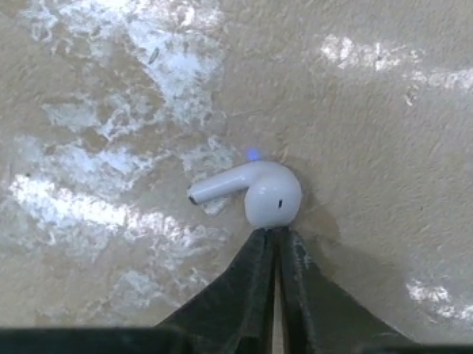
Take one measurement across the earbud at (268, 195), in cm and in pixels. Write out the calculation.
True size: about 2.5 cm
Edge pixels: (216, 176), (298, 207)
Size in the image = sqrt((298 - 216)^2 + (207 - 176)^2) = 88 px
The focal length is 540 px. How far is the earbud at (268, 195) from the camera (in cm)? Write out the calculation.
Depth = focal length * true size / size in the image = 540 * 2.5 / 88 = 15.3 cm
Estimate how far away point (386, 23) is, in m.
0.142
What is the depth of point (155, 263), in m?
0.158
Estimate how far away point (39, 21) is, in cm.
15.3
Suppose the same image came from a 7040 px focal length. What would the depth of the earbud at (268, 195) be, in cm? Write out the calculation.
Depth = focal length * true size / size in the image = 7040 * 2.5 / 88 = 200.0 cm
